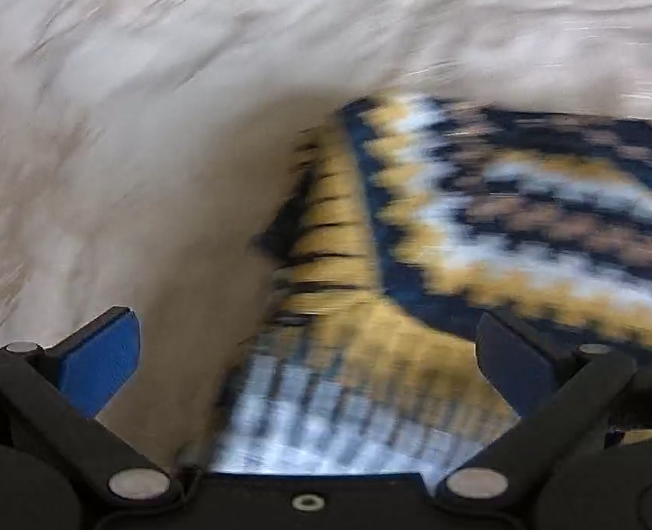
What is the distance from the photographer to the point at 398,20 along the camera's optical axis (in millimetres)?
348

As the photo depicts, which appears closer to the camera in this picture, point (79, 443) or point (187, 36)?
point (79, 443)

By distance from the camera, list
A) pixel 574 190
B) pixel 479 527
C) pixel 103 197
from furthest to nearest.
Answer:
1. pixel 103 197
2. pixel 574 190
3. pixel 479 527

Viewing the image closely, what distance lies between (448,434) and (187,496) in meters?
0.14

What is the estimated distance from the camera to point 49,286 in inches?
9.60

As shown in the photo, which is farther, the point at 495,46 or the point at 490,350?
the point at 495,46

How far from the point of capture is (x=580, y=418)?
0.07 metres

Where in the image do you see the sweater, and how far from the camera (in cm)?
(520, 218), 22.7 cm

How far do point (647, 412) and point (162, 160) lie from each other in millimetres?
254

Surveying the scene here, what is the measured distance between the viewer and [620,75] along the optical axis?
31.7cm

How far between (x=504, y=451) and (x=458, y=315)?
141 millimetres

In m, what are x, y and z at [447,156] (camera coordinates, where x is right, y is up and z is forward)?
(0.053, 0.046, 0.242)

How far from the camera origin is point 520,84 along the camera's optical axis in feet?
1.04

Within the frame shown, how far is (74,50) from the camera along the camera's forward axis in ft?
1.07

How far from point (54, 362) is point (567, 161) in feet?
0.74

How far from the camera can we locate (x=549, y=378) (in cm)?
9.7

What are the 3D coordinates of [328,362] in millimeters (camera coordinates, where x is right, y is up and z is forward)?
(1, -34, 195)

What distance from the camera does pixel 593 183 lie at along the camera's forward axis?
0.24 metres
